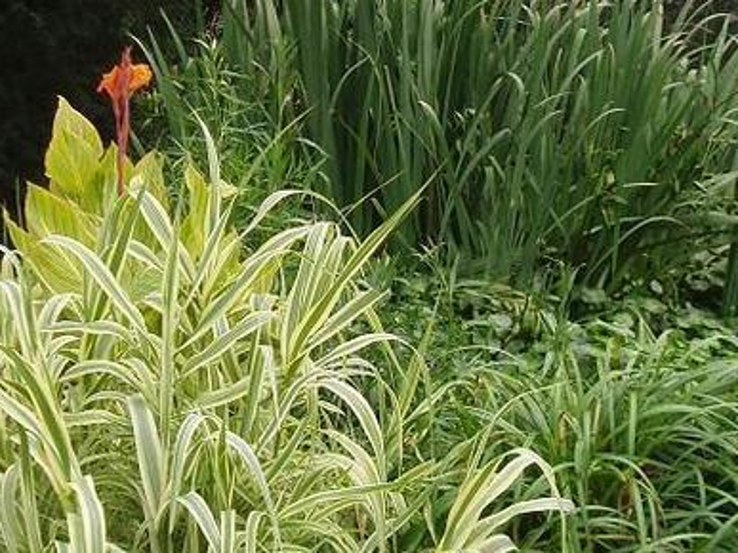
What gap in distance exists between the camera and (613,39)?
3.12 meters

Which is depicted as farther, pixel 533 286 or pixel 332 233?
pixel 533 286

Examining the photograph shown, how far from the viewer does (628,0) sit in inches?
127

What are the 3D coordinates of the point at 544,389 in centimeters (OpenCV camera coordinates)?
(32, 21, 210)

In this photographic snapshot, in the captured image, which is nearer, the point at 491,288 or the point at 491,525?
the point at 491,525

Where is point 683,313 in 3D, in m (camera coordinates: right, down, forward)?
(0.81, 0.10, 2.94)

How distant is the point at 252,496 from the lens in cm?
172

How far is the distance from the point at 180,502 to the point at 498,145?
1615mm

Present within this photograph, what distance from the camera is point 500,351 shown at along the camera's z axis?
7.68 feet

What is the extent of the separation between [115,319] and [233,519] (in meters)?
0.48

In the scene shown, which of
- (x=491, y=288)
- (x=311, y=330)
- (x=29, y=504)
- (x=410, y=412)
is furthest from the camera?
(x=491, y=288)

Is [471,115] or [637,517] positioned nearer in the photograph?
[637,517]

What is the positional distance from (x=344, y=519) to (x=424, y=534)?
14 centimetres

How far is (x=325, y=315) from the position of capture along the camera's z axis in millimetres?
1824

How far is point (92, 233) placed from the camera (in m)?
2.20

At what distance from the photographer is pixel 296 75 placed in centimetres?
304

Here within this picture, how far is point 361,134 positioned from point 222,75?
0.54 meters

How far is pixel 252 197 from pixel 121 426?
106 cm

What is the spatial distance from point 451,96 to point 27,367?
5.78 ft

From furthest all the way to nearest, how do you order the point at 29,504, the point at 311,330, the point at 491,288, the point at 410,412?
the point at 491,288
the point at 410,412
the point at 311,330
the point at 29,504

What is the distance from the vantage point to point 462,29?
3.02 meters

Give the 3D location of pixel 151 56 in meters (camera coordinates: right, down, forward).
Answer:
(-0.65, -0.65, 3.39)

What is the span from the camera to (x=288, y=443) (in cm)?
171
